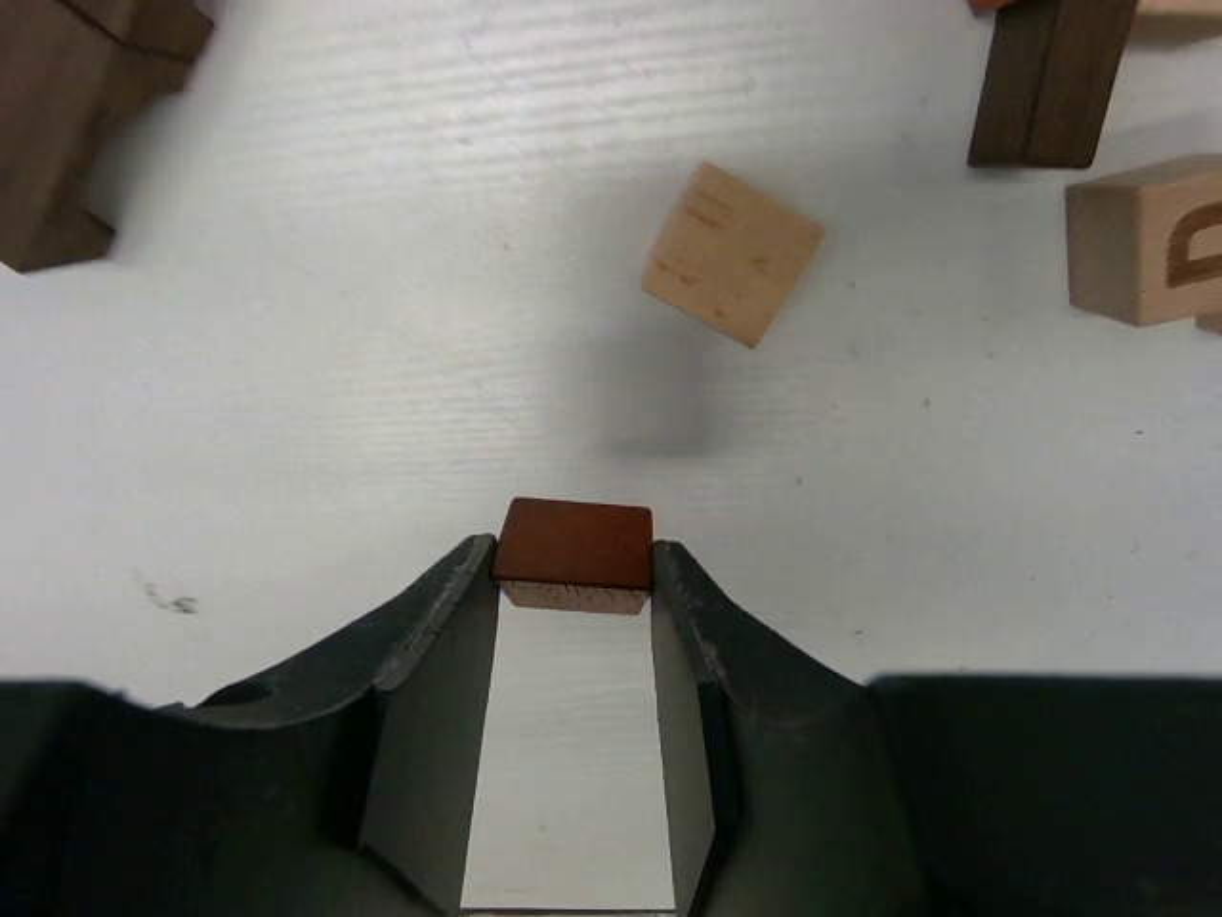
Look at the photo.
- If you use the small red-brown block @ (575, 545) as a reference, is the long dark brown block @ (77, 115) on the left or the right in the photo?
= left
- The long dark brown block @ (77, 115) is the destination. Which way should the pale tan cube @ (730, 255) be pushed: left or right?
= left
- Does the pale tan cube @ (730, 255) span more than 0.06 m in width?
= No
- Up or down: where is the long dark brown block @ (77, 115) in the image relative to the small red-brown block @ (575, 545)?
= up
